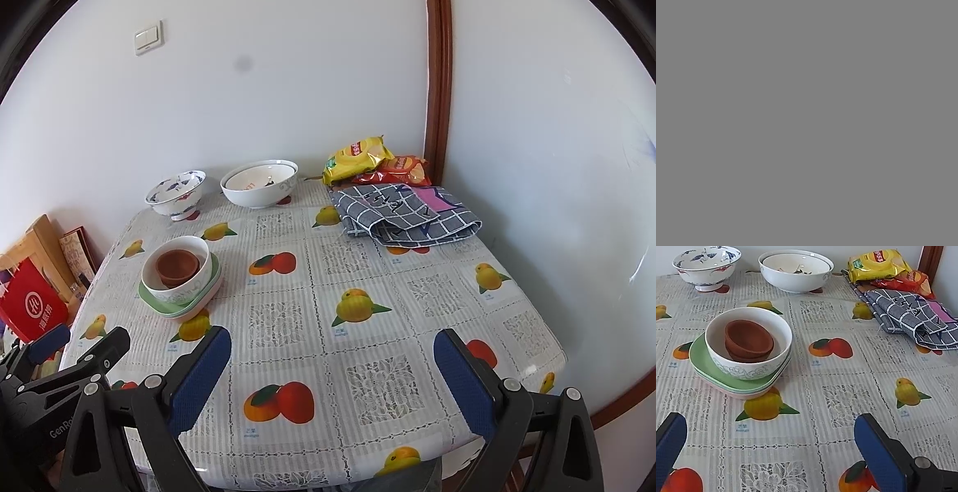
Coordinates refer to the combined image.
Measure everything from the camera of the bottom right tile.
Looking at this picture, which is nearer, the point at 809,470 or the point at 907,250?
the point at 809,470

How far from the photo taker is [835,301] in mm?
538

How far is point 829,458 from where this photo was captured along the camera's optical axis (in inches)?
10.88

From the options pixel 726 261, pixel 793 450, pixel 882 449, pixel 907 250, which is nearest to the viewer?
pixel 882 449

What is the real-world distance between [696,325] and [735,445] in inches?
10.61

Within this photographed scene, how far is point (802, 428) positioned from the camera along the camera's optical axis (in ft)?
0.989

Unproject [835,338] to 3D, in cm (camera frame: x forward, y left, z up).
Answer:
(44.2, -5.8, 5.9)

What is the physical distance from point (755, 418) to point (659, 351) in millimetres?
228

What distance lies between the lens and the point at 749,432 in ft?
0.923

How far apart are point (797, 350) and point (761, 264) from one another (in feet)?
0.818

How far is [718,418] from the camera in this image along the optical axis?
0.945ft

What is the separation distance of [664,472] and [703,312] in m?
0.434

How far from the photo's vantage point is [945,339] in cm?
47.7

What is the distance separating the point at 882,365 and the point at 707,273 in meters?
0.421

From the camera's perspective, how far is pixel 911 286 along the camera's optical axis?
0.586 metres

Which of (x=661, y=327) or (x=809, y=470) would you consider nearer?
(x=809, y=470)

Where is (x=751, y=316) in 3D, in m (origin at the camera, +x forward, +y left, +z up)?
(0.344, 0.087, 0.082)

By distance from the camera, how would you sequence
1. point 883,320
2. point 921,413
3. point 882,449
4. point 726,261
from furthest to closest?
point 726,261 → point 883,320 → point 921,413 → point 882,449

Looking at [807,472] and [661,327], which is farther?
[661,327]

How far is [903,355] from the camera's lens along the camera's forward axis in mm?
441

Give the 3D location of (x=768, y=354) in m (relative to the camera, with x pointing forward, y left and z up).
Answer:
(0.322, 0.055, 0.020)

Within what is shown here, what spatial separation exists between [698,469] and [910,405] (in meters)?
0.331

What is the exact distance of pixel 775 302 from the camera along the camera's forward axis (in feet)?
1.602
